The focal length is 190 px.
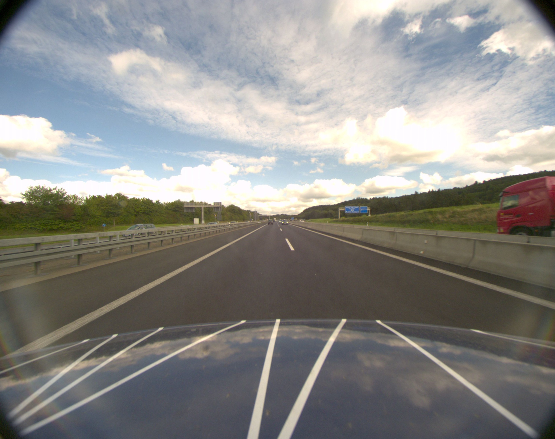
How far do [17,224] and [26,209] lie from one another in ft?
11.9

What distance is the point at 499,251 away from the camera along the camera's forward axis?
4.82m

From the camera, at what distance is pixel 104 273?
21.8 ft

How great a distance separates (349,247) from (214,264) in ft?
23.8

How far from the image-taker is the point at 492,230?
21.6 meters

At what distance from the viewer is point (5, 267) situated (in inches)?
201

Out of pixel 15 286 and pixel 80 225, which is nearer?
pixel 15 286

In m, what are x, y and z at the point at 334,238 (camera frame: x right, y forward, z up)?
(4.50, 15.67, -1.31)

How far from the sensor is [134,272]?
670 cm

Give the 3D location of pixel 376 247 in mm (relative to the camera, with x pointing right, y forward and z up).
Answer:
(5112, 10222, -1351)

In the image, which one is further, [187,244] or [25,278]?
[187,244]

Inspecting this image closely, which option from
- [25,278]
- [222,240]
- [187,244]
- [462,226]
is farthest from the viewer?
[462,226]

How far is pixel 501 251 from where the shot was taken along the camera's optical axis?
477 centimetres

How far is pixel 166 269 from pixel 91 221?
69.6 metres

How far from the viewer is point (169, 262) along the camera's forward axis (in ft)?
27.1

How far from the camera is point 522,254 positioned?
14.3ft

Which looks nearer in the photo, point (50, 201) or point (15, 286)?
point (15, 286)

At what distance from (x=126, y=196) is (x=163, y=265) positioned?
77662 millimetres

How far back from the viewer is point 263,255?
359 inches

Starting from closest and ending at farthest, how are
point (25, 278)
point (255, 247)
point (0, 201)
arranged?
point (25, 278)
point (255, 247)
point (0, 201)

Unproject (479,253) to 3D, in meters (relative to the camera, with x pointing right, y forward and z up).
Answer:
(5.43, 5.26, -0.87)

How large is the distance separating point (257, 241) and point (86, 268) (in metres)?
9.17

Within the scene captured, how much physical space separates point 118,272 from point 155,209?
3229 inches
